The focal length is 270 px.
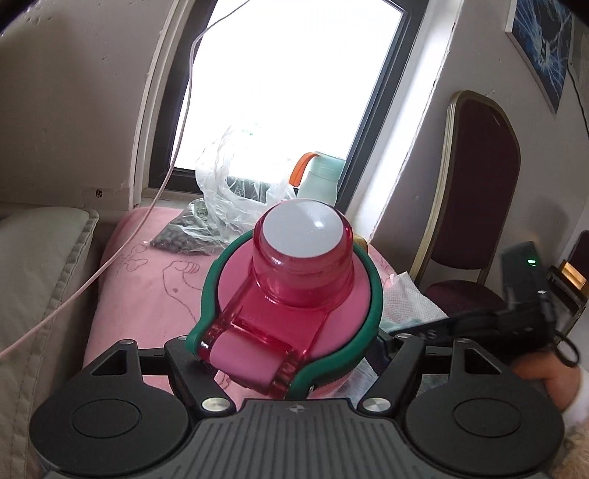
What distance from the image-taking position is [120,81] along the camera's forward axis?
10.95 inches

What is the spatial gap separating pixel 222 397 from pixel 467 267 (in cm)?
74.6

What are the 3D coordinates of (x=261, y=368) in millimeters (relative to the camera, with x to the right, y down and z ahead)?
(-11, 34, 79)

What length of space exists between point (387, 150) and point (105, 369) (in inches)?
25.67

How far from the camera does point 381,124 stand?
1.899ft

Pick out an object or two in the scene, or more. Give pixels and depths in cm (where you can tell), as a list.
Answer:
- window (287, 85)
- maroon chair (475, 206): 56.0 cm
- pink water bottle (294, 294)
- clear plastic bag (235, 192)
- orange handle (299, 171): 39.5 cm

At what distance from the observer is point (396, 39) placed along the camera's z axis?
1.528ft

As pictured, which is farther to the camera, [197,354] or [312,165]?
[312,165]

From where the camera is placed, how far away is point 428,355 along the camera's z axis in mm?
87

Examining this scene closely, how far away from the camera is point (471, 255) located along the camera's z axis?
0.623m

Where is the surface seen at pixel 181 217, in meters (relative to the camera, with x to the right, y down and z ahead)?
(-0.183, -0.062, 0.396)

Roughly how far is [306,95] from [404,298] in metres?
0.459

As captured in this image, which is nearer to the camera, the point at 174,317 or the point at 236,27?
the point at 174,317

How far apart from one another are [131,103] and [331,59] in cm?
41.8

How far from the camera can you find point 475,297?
1.855 feet

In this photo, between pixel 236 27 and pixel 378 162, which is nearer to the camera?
pixel 236 27

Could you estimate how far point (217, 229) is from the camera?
348 mm

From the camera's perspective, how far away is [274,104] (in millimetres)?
513
